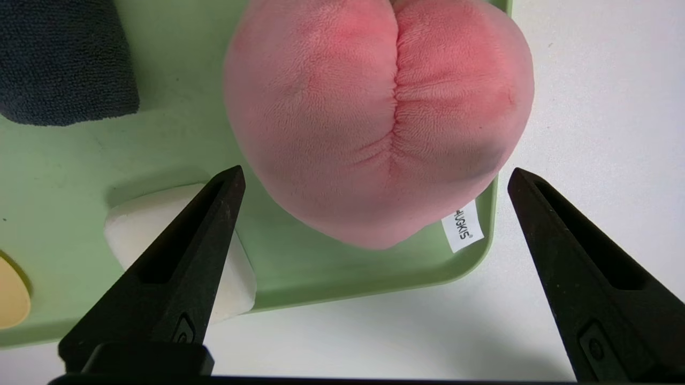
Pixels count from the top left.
**Does the spot at pixel (355, 336) or the spot at pixel (159, 72) sit farther from the camera?**
spot at pixel (355, 336)

**Please determine how far apart the spot at pixel (364, 325) and the spot at pixel (374, 352) are. In millimetres, please. A rough figure will do.**
31

**Where in the image do you see a pink plush peach, and how far from the camera (in millimetres)?**
(374, 118), 114 mm

**Find a white sewn tag. Give the pixel, then the depth in millimetres.**
(463, 233), 233 mm

